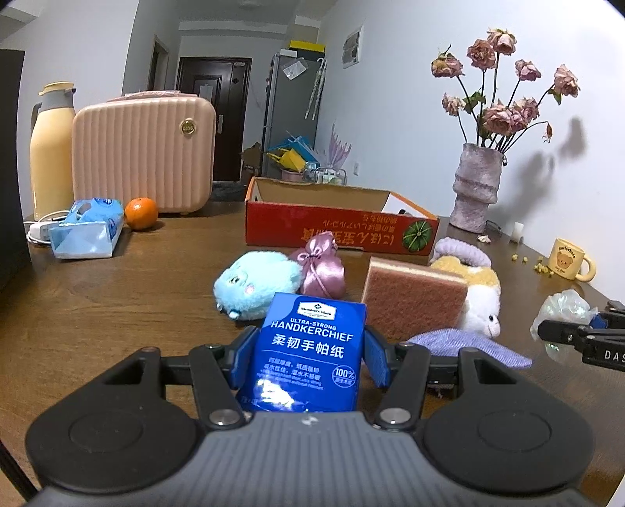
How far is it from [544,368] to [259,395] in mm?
312

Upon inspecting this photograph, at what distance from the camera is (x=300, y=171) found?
2.509 metres

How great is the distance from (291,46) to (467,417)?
3.427m

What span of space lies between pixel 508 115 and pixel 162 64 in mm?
4167

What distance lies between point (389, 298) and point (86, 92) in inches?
116.73

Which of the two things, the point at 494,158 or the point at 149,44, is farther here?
the point at 149,44

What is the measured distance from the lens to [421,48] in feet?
3.680

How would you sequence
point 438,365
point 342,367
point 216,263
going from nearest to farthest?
point 438,365, point 342,367, point 216,263

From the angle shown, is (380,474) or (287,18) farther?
(287,18)

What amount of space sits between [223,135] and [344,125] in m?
2.755

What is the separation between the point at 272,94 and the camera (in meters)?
2.617

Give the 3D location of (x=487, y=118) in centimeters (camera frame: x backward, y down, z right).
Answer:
(-48.9, -30.6, 37.8)

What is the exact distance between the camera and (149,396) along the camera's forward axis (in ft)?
0.200

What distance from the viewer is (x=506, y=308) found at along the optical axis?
35.2 centimetres

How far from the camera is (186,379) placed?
3.71 inches

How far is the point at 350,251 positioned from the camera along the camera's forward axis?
0.462m

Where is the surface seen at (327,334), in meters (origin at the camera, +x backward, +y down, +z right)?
(-0.134, 0.034, 0.008)

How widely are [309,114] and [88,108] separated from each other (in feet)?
9.095

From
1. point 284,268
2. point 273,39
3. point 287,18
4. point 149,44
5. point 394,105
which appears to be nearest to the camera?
point 284,268

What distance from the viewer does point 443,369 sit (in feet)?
0.309

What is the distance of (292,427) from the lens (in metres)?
0.057

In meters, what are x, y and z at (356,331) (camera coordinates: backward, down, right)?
(-0.137, 0.034, 0.022)
